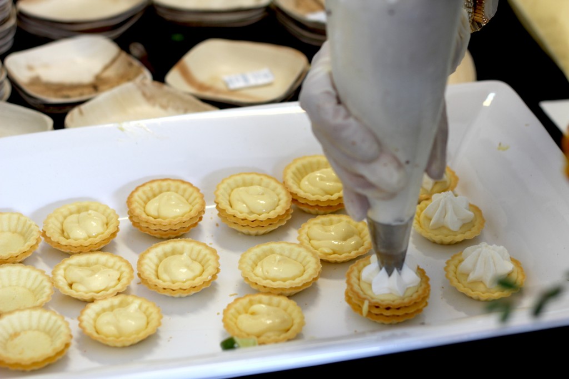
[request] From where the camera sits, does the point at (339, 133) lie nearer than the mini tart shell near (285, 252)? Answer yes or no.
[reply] Yes.
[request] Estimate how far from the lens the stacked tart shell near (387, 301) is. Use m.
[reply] ~0.637 m.
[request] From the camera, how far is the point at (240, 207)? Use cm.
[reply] ~72.7 cm.
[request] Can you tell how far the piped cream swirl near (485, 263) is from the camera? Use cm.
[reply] ~67.2 cm.
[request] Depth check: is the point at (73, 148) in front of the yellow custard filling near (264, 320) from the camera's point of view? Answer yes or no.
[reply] No.
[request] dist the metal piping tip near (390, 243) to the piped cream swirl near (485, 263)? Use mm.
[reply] ~90 mm.
